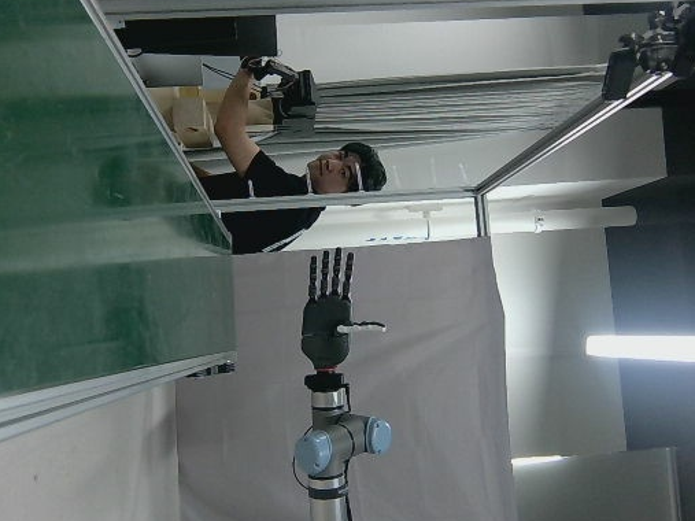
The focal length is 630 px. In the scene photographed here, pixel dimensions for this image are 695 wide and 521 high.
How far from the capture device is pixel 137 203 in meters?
0.56

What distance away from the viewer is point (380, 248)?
6.276 feet

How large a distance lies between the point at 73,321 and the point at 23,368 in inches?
3.05

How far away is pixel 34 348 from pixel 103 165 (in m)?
0.18

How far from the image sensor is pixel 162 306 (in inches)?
25.83

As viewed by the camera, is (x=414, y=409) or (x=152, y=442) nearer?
(x=152, y=442)

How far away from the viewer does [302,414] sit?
1.79 m

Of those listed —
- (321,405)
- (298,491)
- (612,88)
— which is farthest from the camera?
(298,491)

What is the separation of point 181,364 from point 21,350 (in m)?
0.48

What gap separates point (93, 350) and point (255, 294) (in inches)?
56.55

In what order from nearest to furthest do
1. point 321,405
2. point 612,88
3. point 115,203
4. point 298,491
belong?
point 115,203 → point 612,88 → point 321,405 → point 298,491

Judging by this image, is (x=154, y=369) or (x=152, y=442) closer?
(x=154, y=369)

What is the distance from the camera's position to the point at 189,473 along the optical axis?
68.67 inches

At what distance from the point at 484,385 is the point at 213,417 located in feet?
2.58

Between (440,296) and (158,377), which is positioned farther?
(440,296)

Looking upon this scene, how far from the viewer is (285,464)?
5.804ft

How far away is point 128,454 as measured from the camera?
1234mm

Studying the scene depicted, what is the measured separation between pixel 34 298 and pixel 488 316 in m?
1.69

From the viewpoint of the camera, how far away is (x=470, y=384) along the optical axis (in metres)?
1.86

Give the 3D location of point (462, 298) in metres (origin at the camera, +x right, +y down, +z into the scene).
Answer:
(0.343, 0.112, 1.901)

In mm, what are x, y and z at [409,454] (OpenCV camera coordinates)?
(175, 553, 1814)

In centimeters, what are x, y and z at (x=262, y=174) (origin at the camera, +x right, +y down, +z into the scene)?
(-25.9, -26.1, 191.7)

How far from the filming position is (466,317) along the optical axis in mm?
1892
